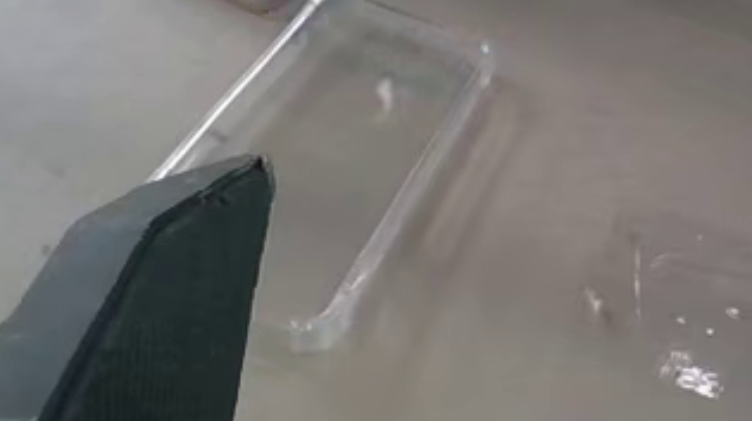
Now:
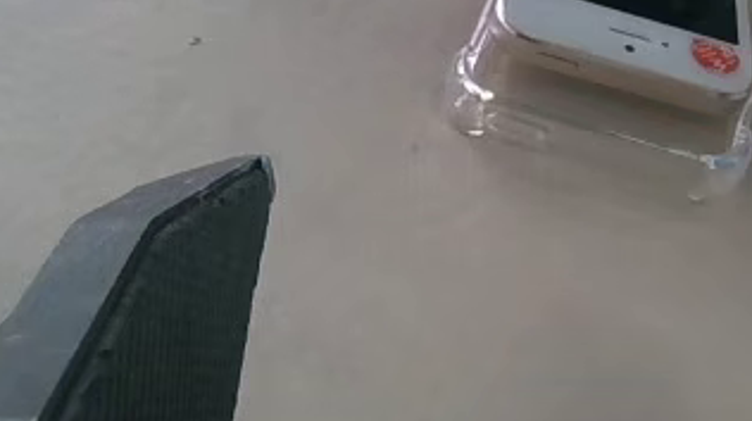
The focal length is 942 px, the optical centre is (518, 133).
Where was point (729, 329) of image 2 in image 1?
out of view
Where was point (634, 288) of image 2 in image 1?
out of view
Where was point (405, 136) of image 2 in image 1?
hidden
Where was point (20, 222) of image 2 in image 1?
out of view
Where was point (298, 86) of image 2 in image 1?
hidden
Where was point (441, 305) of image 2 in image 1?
out of view
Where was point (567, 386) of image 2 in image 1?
out of view
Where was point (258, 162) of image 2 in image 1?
on the gripper
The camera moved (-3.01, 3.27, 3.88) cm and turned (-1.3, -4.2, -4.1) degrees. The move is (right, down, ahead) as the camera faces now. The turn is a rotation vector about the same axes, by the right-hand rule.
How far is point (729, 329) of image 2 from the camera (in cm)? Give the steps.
In image 1: out of view, so can't triangulate
Depth by eye ≈ 16.2 cm
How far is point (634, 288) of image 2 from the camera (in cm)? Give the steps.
In image 1: out of view, so can't triangulate
Depth by eye ≈ 16.4 cm
